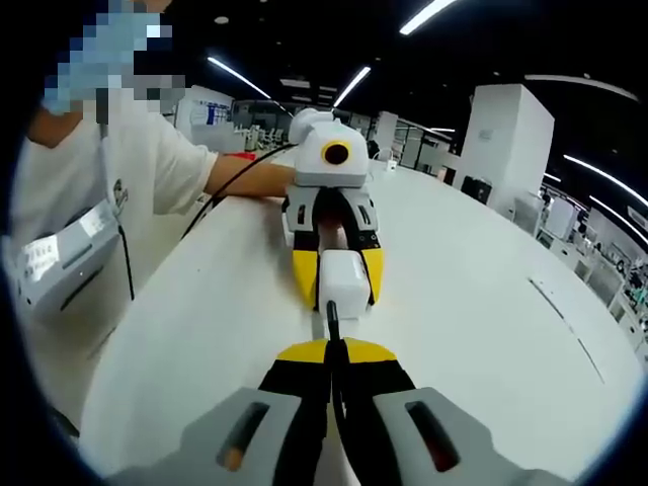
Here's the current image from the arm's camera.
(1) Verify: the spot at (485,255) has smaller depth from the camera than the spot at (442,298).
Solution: no
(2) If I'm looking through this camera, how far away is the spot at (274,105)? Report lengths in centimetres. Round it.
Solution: 515
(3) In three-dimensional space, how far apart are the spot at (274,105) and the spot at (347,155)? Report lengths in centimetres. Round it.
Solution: 668
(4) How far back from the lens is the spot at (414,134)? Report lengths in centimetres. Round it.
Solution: 521
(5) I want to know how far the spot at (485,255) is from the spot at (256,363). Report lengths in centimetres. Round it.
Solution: 42
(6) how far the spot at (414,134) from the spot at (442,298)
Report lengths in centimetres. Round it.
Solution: 635
